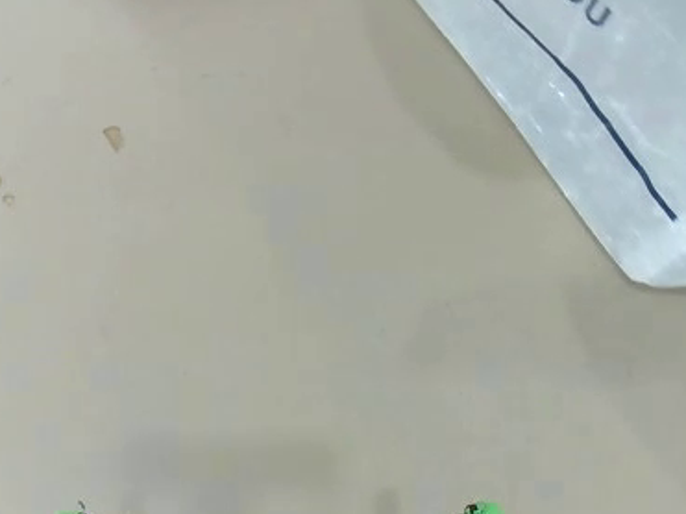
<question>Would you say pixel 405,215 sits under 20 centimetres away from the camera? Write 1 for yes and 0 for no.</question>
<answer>0</answer>
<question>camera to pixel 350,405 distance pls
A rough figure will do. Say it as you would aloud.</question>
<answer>twenty-five centimetres</answer>
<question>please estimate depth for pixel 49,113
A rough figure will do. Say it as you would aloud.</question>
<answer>twenty-nine centimetres</answer>
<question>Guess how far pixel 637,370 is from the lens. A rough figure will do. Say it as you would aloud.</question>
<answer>twenty-five centimetres</answer>
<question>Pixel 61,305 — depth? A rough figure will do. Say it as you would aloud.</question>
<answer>twenty-seven centimetres</answer>
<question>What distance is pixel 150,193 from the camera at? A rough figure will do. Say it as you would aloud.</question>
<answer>twenty-eight centimetres</answer>
